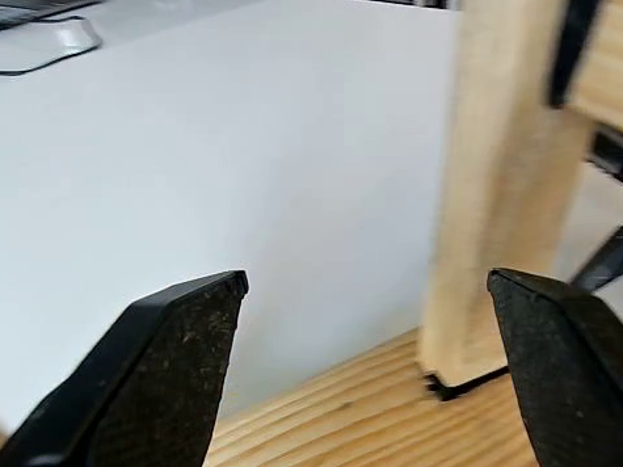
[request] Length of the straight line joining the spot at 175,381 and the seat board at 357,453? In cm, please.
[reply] It comes to 10.8 cm.
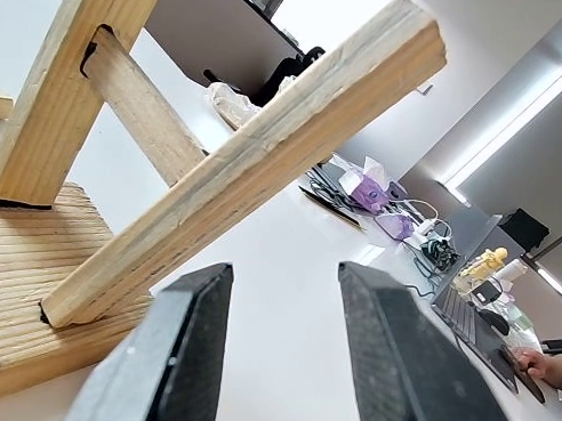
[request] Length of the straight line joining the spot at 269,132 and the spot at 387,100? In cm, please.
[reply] It comes to 4.4 cm.
